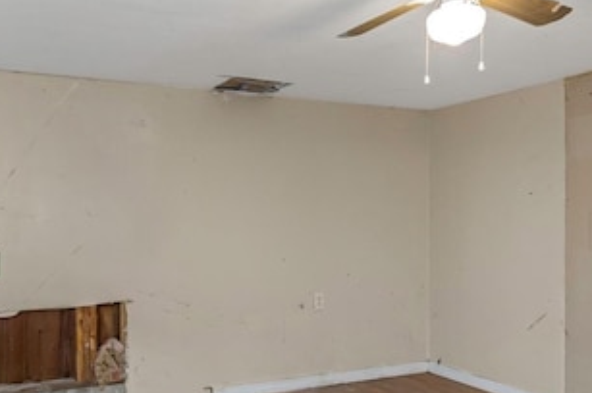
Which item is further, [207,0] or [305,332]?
[305,332]

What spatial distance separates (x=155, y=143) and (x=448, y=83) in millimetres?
2079

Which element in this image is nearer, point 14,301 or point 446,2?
point 446,2

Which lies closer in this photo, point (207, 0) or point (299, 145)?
point (207, 0)

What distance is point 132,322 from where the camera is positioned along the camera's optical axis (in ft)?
12.1

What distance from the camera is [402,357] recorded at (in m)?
4.85

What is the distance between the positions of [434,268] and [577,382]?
1393mm

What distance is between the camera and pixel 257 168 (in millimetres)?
4223

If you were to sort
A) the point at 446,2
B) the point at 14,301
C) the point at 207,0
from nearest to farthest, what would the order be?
1. the point at 446,2
2. the point at 207,0
3. the point at 14,301

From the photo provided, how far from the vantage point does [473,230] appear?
464 centimetres

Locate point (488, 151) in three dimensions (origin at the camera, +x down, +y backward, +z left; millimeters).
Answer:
(-345, -4533, -1452)

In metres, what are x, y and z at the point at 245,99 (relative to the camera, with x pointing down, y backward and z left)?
(-0.73, -4.17, 0.40)

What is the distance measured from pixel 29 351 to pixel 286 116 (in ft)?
8.25

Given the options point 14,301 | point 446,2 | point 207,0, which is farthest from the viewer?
point 14,301

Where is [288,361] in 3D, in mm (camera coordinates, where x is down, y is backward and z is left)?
(1279, -4303, 82)

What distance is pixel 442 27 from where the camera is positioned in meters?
1.85

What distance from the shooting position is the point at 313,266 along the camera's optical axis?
4.46 metres

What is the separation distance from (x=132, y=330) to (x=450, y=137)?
302 cm

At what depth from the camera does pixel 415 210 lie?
4.97 metres

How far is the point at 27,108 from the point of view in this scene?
3379 mm

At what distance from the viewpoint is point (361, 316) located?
15.3 ft

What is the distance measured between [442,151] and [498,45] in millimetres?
1826

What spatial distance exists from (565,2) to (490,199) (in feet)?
7.05
